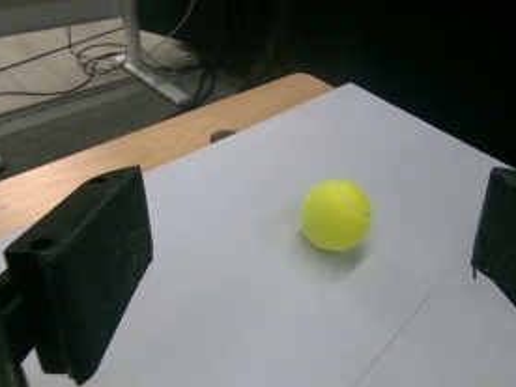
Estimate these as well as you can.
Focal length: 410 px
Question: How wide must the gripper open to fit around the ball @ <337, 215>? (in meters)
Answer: About 0.064 m.

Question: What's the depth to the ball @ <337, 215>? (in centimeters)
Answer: About 35.3 cm.

